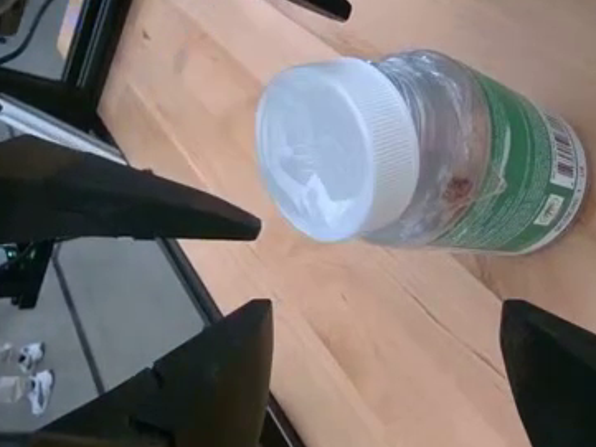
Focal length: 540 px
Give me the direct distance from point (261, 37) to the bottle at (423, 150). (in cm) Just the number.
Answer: 27.2
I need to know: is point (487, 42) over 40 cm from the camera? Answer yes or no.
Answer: no
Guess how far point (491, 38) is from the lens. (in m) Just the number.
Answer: 0.240
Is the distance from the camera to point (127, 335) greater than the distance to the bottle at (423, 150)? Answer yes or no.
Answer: yes
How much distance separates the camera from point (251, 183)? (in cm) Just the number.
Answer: 37.4
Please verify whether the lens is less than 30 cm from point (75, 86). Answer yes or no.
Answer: no
